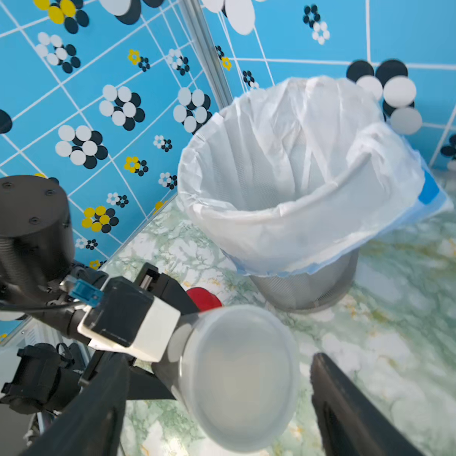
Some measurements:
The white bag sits 16.9 inches from the camera.
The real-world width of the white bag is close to 8.2 inches.
